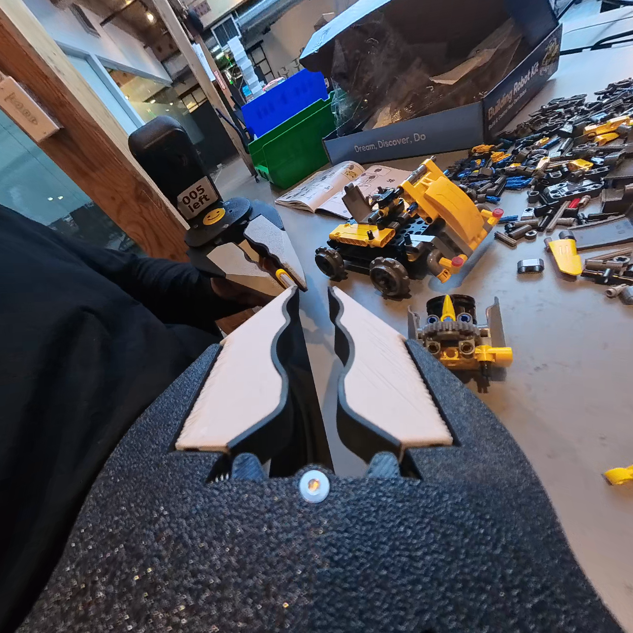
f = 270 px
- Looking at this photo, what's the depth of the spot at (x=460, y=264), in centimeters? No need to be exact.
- 20 cm
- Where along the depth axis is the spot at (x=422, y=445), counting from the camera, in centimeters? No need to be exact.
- 6 cm
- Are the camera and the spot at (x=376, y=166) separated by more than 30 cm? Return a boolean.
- true
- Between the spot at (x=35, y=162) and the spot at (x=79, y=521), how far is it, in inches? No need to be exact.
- 177 in
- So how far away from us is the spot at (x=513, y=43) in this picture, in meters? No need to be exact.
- 0.35 m
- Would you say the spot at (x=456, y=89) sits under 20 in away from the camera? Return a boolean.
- true
